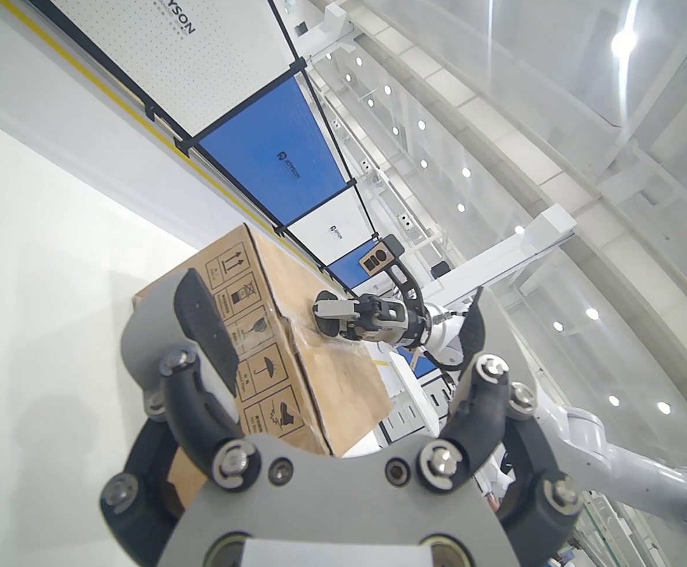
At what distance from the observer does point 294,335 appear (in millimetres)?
263

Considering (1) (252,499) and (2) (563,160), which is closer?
(1) (252,499)

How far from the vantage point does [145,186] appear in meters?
1.46

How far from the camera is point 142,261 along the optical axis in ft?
1.16

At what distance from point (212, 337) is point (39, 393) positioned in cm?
22.1

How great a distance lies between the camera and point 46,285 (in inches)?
9.08

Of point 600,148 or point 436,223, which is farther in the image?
point 436,223

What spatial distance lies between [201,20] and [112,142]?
35.74 inches

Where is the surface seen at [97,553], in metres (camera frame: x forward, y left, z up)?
(0.173, 0.171, -0.188)

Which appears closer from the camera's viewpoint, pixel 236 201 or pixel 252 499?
pixel 252 499

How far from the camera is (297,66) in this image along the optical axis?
1925mm

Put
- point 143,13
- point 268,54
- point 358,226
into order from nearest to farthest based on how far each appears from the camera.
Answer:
point 143,13, point 268,54, point 358,226

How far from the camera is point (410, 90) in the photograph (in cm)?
622.5

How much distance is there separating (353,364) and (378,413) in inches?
2.88

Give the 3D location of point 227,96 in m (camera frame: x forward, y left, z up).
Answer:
(1.916, 0.843, 1.353)

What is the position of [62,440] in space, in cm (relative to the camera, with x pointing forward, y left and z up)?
(18.9, 20.7, -11.6)

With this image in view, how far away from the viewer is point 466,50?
4745 mm

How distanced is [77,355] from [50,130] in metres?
1.46

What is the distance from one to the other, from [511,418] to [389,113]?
796.3cm

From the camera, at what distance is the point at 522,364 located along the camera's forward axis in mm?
87

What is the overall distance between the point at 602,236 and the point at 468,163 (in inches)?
114.57

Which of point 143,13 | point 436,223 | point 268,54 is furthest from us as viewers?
point 436,223

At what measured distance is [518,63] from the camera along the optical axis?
165.46 inches
